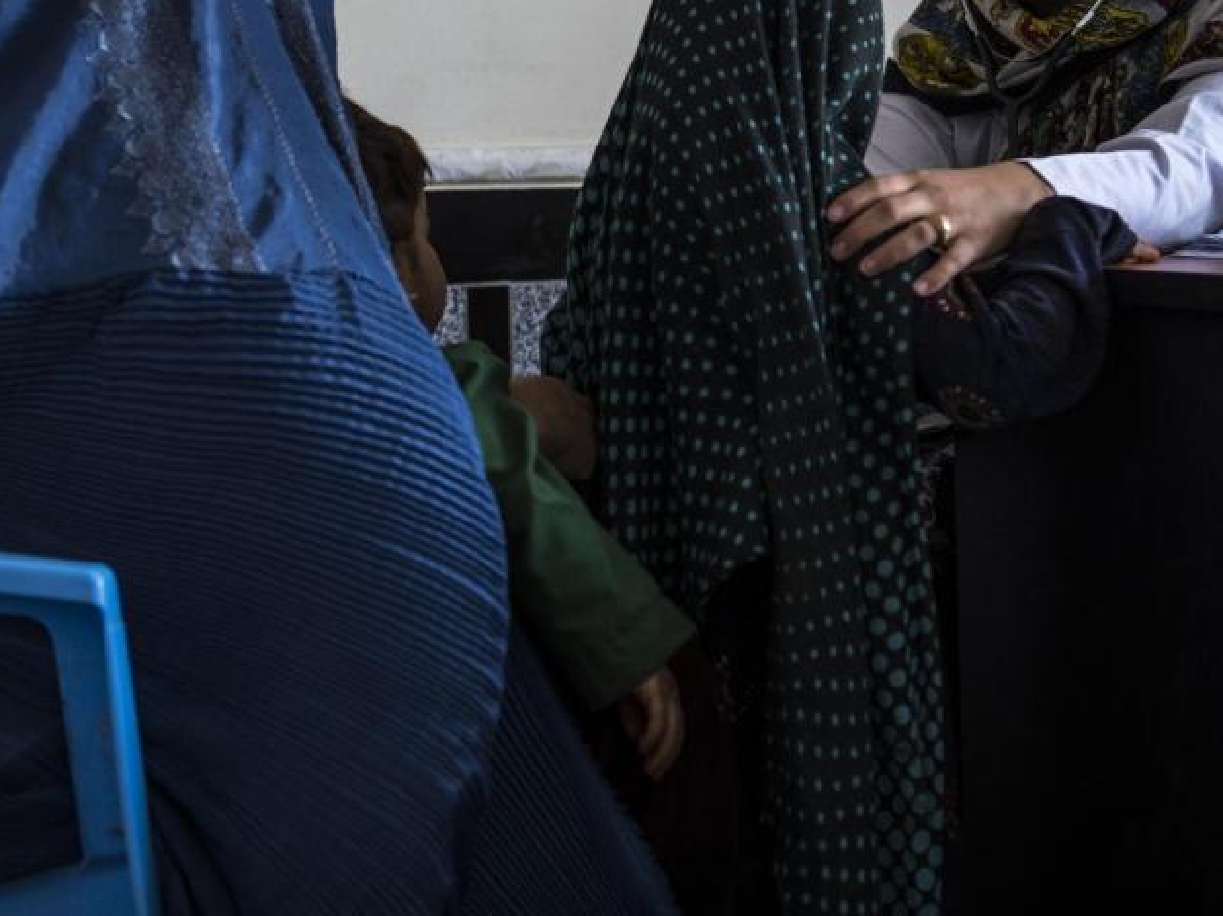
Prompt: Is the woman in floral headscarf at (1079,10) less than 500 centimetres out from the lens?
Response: yes

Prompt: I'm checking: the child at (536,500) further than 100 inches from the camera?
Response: no

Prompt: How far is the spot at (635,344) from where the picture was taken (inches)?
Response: around 77.7 inches

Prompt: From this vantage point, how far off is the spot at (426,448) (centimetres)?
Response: around 167.3 centimetres

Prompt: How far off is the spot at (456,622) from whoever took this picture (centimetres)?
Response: around 167.6 centimetres

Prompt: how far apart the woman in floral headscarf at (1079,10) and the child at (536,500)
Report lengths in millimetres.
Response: around 1001 millimetres

